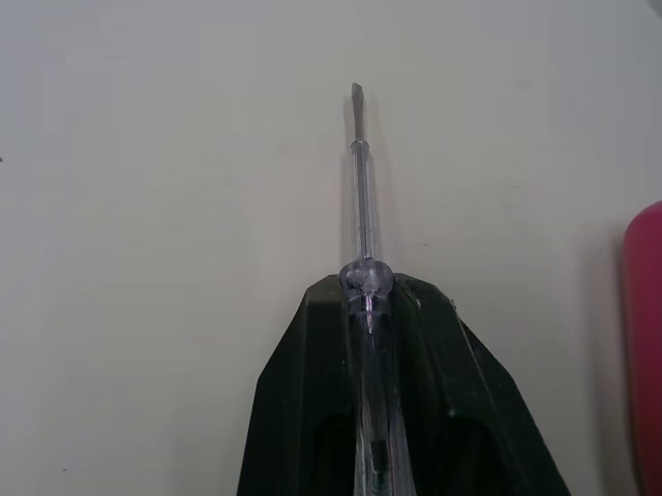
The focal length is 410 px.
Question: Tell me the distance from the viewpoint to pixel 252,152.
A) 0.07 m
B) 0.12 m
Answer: B)

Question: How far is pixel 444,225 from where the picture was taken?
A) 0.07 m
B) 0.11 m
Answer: B)

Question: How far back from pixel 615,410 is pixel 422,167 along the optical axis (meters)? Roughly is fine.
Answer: 0.03 m

